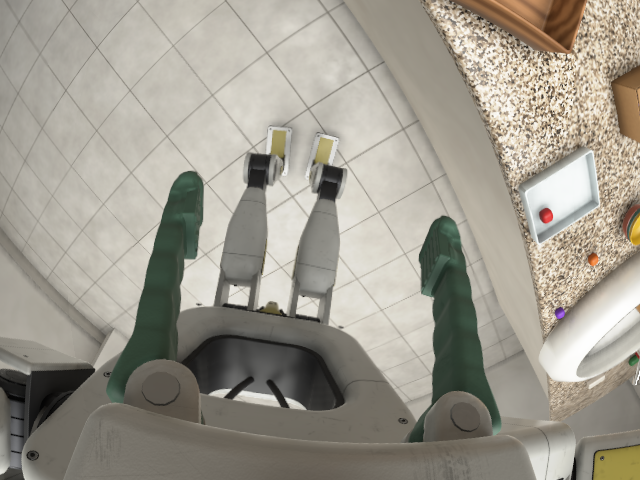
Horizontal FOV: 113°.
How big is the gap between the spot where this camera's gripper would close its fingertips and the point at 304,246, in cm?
61.4

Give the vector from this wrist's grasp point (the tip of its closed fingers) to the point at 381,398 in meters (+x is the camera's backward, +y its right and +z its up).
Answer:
(-0.201, 0.080, -0.216)

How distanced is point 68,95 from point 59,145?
11.73 inches

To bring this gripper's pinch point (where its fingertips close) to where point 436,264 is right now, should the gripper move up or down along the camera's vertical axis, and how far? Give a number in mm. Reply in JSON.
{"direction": "down", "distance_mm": 24}

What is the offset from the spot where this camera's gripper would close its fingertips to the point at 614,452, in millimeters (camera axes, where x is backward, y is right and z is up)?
(-10, 314, -238)

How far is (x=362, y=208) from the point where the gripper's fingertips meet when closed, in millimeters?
1396

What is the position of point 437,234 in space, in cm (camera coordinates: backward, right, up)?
(-16.0, 6.1, 0.3)

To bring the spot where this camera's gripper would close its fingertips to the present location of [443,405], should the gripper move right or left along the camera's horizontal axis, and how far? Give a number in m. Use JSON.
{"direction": "right", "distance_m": 0.034}

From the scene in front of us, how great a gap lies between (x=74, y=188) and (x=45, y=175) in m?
0.250

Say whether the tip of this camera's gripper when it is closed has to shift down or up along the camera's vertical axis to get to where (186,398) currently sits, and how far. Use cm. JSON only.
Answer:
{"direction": "down", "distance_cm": 4.8}

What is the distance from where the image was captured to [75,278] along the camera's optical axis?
1.825 meters

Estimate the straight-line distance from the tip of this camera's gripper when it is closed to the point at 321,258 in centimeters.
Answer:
60.2

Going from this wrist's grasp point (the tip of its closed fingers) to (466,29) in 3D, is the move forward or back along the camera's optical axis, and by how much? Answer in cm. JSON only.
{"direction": "forward", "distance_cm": 20.7}

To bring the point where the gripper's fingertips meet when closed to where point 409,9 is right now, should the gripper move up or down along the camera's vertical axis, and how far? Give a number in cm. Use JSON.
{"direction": "up", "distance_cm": 45.3}

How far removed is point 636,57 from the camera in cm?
35.0

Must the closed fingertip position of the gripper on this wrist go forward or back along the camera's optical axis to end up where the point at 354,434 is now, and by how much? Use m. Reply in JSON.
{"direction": "forward", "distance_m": 0.122}

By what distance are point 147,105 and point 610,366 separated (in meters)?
2.133

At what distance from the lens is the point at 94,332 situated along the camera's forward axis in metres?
2.051

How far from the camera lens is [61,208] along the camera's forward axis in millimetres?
1532

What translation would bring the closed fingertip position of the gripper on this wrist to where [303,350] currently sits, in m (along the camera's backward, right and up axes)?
(-0.373, -0.028, -0.208)
